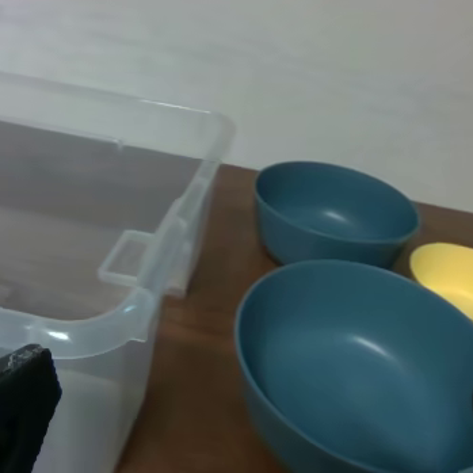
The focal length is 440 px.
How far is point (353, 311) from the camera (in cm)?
34.1
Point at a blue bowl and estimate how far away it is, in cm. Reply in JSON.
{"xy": [334, 216], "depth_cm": 50.5}
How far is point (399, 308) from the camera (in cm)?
32.9
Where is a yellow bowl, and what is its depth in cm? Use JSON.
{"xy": [466, 275], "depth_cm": 42.9}
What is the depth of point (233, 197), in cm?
54.6
